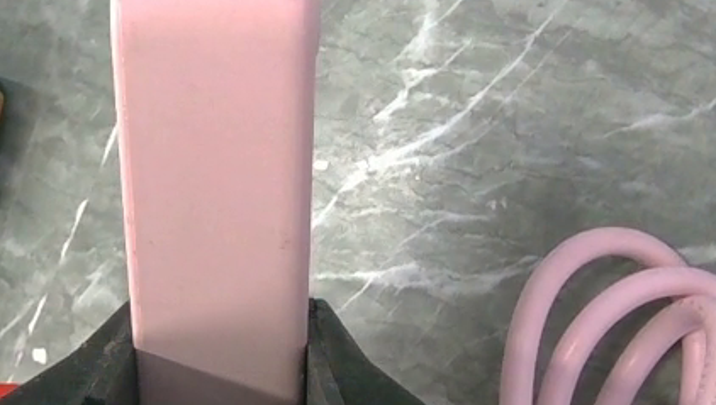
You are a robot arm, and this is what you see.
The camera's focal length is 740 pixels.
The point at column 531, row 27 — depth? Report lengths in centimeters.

About 21 cm.

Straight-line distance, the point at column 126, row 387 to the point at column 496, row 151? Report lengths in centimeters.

Best guess: 14 cm.

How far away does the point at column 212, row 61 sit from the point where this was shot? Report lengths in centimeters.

It's roughly 9 cm from the lens.

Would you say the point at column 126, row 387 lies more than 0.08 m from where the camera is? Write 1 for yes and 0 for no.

1

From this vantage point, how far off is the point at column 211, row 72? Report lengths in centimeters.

9 cm or so.

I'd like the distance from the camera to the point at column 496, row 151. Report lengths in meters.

I'd estimate 0.21 m.

